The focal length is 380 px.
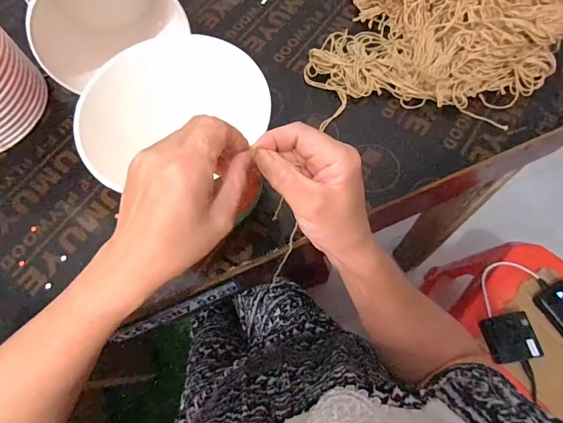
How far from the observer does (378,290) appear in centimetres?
33.0

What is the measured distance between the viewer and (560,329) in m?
0.667

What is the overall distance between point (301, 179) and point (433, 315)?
205 millimetres

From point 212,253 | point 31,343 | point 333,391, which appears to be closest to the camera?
point 31,343

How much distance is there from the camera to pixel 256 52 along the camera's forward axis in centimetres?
51.3

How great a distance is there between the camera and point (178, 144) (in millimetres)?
237

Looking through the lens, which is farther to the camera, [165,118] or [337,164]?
[165,118]

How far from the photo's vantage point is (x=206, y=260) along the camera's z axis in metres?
0.402

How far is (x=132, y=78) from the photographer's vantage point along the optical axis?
335 mm

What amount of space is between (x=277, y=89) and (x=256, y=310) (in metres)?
0.422

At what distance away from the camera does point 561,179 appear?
147.7cm

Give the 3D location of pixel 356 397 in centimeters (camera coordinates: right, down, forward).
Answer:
(6.0, 15.0, 30.4)

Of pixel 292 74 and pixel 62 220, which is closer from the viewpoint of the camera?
pixel 62 220

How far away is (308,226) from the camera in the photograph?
11.10 inches

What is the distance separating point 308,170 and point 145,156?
0.401 ft

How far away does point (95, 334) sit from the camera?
0.840ft

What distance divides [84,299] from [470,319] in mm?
672

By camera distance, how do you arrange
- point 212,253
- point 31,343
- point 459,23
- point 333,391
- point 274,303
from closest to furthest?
point 31,343
point 333,391
point 212,253
point 459,23
point 274,303

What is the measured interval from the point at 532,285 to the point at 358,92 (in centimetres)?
51.9

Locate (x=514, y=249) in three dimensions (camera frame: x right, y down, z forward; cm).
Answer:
(46.7, 7.6, 76.0)

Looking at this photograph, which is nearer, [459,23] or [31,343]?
[31,343]

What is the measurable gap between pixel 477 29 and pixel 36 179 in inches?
21.89

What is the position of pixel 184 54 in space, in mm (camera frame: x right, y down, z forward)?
(-89, -145, 346)
